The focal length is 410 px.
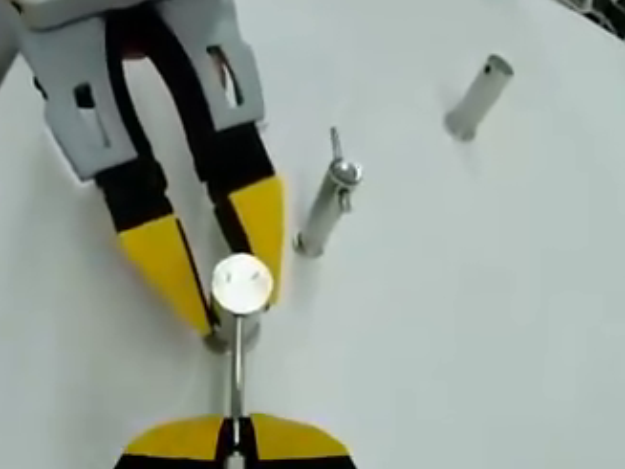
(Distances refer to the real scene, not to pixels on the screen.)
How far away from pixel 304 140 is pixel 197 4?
0.375ft

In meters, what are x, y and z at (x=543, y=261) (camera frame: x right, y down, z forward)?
(0.159, 0.017, 0.243)

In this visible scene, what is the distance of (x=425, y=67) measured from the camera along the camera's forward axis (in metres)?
0.303

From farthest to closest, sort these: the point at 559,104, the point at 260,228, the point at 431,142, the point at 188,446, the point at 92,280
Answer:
1. the point at 559,104
2. the point at 431,142
3. the point at 92,280
4. the point at 260,228
5. the point at 188,446

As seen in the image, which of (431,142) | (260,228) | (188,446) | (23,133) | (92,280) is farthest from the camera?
(431,142)

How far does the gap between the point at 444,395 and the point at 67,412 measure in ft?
0.589

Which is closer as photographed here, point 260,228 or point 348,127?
point 260,228

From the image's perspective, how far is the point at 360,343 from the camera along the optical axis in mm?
190

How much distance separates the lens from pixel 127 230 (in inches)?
4.83

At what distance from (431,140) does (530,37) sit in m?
0.293

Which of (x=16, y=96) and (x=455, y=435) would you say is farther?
(x=16, y=96)

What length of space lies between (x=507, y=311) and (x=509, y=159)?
0.119 meters

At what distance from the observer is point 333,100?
0.259m

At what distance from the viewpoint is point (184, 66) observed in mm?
138

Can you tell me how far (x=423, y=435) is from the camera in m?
0.176

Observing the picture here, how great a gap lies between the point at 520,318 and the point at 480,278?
3.7 cm

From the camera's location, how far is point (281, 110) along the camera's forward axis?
0.244m

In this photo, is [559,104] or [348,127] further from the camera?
[559,104]

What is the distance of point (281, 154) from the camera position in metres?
0.229

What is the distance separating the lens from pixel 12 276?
0.159 metres

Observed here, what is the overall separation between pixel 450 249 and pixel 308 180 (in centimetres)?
9.1

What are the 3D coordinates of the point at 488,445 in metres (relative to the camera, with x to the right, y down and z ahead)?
(0.100, 0.108, 0.181)

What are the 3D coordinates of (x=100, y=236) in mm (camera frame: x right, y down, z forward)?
(-104, 1, 181)
